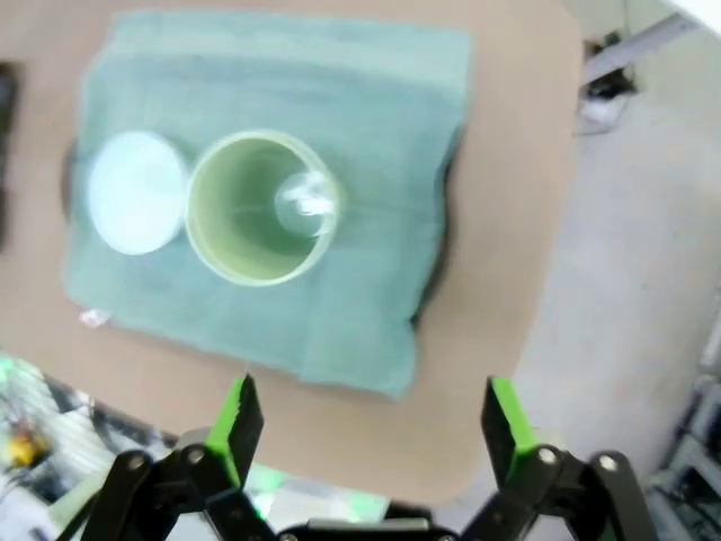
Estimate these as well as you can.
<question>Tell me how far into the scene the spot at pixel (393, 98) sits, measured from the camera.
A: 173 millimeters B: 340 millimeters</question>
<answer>B</answer>
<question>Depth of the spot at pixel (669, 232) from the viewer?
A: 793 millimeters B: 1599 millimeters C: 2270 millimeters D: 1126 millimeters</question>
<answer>D</answer>
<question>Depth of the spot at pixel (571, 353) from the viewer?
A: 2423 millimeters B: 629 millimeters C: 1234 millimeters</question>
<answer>C</answer>
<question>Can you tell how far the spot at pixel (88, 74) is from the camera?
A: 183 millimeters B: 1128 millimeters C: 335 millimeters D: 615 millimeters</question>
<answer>C</answer>
